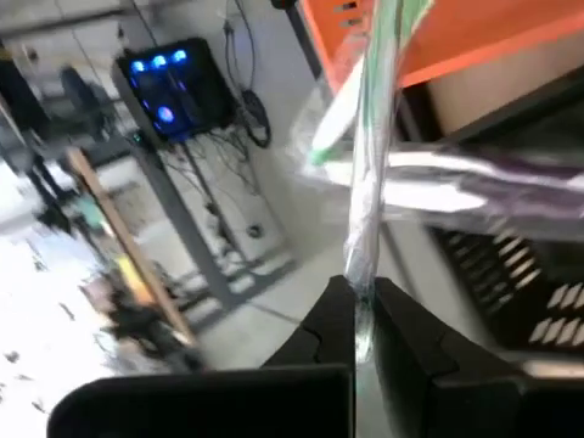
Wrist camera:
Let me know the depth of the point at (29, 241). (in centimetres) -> 275.9
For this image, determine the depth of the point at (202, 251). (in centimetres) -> 264.4
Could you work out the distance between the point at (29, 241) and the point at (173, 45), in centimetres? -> 166.9
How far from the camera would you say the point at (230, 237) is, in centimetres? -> 278.3
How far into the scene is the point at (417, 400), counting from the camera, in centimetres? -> 6.4
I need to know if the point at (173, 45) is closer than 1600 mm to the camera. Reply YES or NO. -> NO.
